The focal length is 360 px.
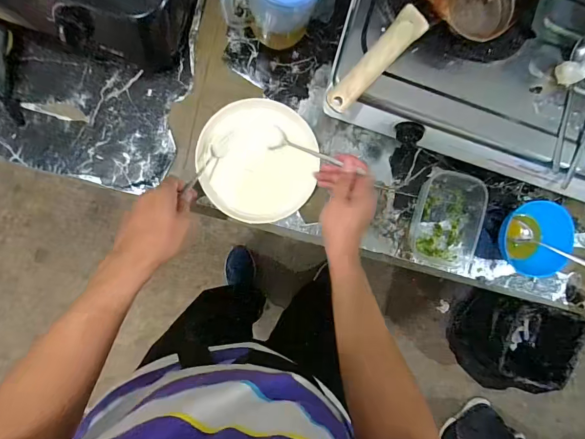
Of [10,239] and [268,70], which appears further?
[10,239]

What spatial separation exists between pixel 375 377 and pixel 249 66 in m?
0.50

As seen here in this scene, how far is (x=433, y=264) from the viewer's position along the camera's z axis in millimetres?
643

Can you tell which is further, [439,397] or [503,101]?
[439,397]

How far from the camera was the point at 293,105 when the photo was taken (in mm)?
611

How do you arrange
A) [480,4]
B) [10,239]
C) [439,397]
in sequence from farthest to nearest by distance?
[439,397]
[10,239]
[480,4]

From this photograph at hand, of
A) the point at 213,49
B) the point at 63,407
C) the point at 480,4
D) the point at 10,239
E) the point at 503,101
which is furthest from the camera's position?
the point at 10,239

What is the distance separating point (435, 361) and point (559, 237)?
3.658ft

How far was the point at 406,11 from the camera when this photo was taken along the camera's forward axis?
438mm

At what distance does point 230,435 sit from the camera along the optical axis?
284 millimetres

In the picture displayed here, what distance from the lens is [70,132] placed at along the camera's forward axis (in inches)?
22.67

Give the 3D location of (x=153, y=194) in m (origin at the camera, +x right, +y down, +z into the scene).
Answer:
(-0.165, -0.029, 0.432)

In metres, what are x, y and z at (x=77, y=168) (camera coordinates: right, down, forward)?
(-0.338, -0.080, 0.578)

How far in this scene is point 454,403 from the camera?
158.1 cm

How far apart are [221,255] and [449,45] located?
1137mm

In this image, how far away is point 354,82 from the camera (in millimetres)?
419

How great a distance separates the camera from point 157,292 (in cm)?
133.5

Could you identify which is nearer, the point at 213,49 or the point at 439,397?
the point at 213,49

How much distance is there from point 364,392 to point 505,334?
3.335 feet

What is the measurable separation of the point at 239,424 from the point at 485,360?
1247 mm

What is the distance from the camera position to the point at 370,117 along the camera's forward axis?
0.55 metres

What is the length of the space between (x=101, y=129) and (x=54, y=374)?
388 mm

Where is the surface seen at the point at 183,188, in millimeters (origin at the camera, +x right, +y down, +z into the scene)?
(-151, -43, 505)
